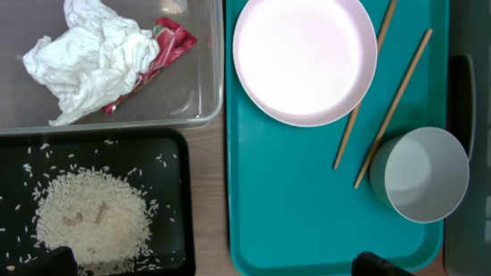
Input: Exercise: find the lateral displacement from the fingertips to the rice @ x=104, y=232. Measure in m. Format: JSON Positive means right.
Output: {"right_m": -0.14}
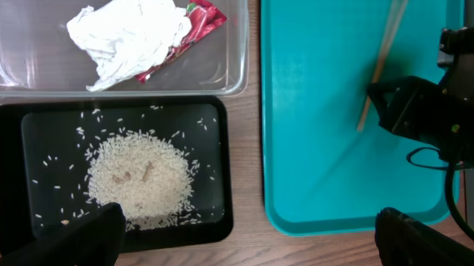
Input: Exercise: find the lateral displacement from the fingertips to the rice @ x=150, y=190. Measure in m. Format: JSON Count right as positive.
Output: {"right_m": -0.14}
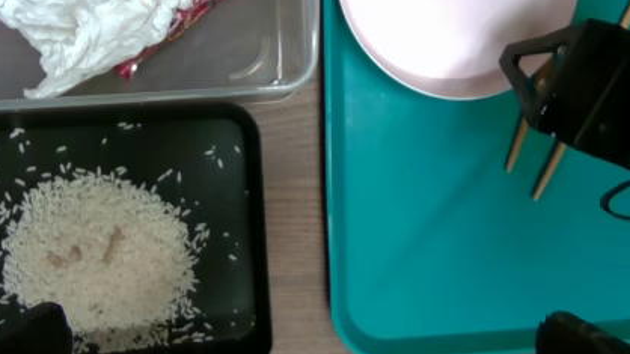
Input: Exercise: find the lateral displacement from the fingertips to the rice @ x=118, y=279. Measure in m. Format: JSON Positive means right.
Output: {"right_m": -0.14}
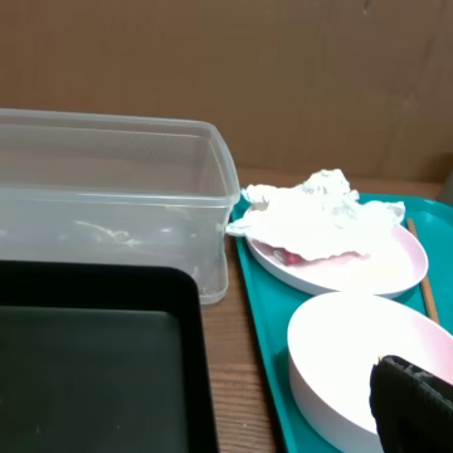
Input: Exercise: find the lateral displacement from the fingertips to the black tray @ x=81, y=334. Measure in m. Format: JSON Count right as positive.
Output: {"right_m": -0.08}
